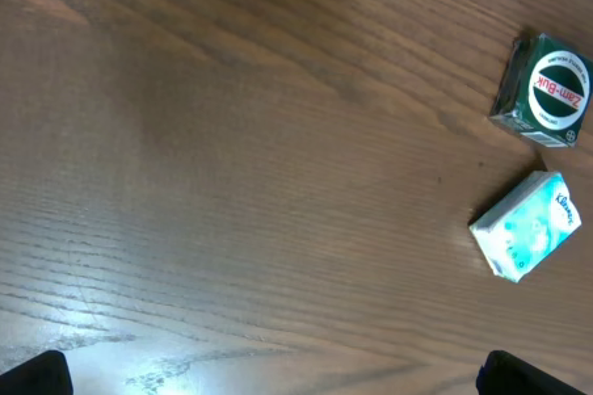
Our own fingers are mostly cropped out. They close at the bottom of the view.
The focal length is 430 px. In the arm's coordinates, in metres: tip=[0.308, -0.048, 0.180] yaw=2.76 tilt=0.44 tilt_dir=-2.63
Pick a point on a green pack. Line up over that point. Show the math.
Green pack: at (551, 78)
Going straight down, the gripper lands at: (184, 243)
Gap right in the picture: about 0.258 m
Gap up in the picture: about 0.117 m
Picture right, in the arm's axes = (cos(yaw), sin(yaw)) = (cos(2.76), sin(2.76)) = (-0.928, 0.372)
Picture up, in the arm's axes = (-sin(yaw), cos(yaw)) = (-0.372, -0.928)
Move = gap right * picture right + gap up * picture up = 0.258 * (-0.928, 0.372) + 0.117 * (-0.372, -0.928) = (-0.283, -0.013) m
Goal = tip + move = (0.308, -0.048) + (-0.283, -0.013) = (0.025, -0.061) m
Distance to move = sqrt((-0.283)^2 + (-0.013)^2) = 0.283 m
Lined up to begin with (within 0.02 m)? 0.283 >= 0.02, so no
